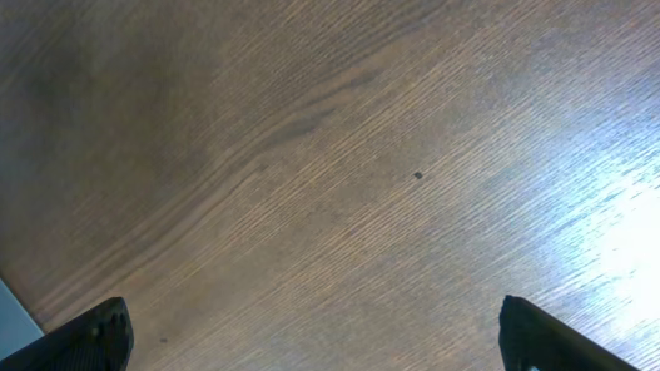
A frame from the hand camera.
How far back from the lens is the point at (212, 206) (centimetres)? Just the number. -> 29.2
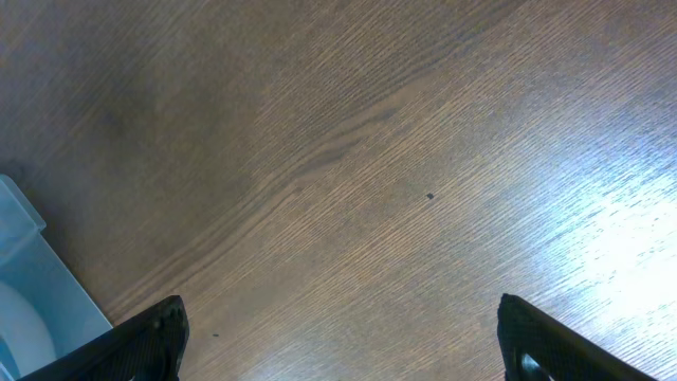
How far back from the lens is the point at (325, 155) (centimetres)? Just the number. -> 28.0
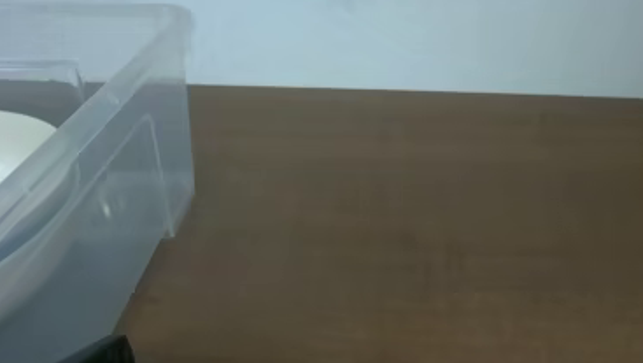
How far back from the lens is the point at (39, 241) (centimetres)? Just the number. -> 24.0
